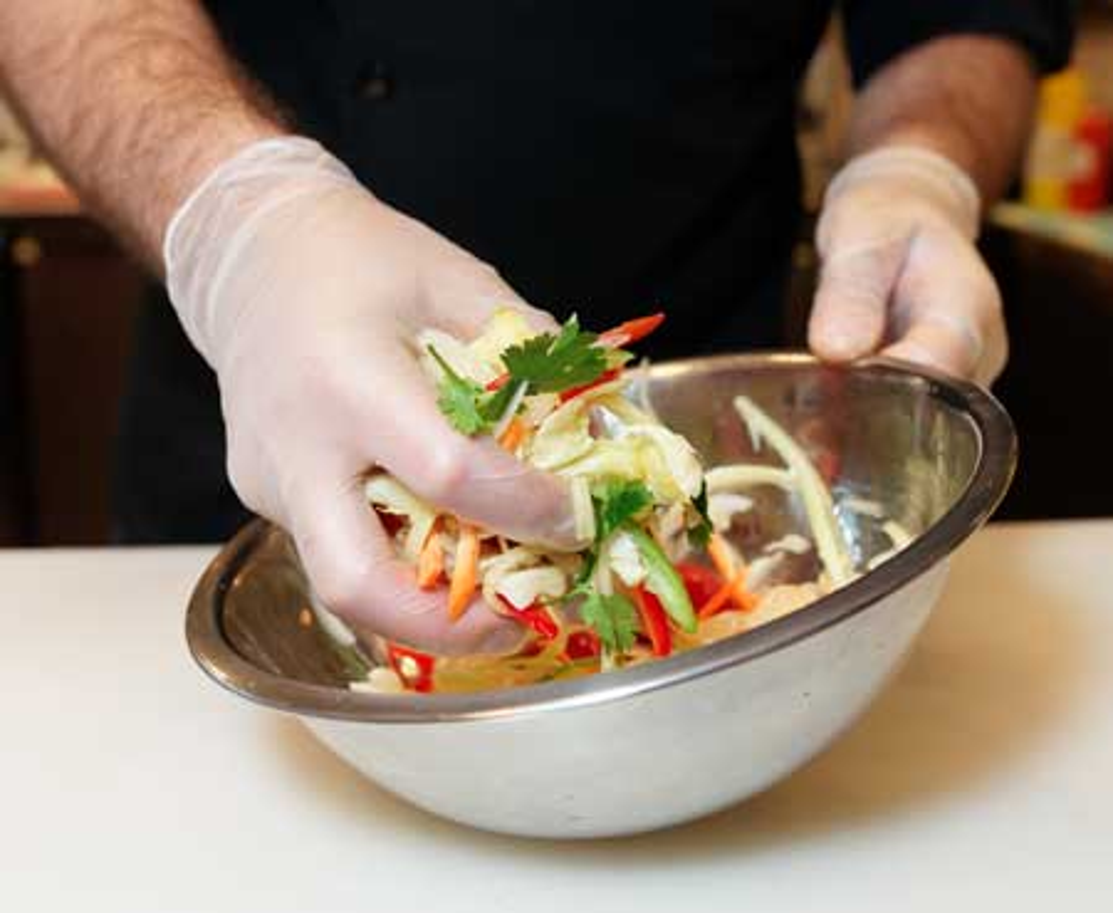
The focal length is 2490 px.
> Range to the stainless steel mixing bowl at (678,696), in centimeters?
80.9 centimeters.
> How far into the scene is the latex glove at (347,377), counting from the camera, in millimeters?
866 millimeters.
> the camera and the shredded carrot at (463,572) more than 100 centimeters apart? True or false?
False.
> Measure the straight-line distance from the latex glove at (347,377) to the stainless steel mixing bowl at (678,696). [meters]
0.164 meters.
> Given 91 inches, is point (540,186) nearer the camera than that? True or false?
True.
